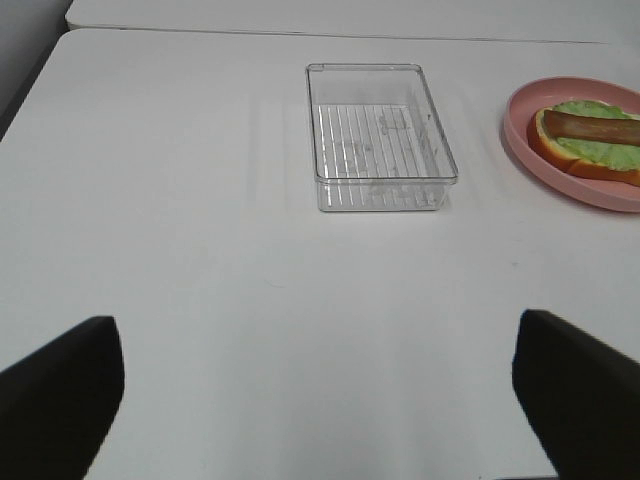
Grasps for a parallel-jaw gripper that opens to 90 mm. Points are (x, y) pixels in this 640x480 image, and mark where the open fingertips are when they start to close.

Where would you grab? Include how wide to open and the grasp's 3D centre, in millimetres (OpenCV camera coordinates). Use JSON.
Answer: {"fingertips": [[289, 155], [337, 154]], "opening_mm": 49, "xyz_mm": [-5, -65, 512]}

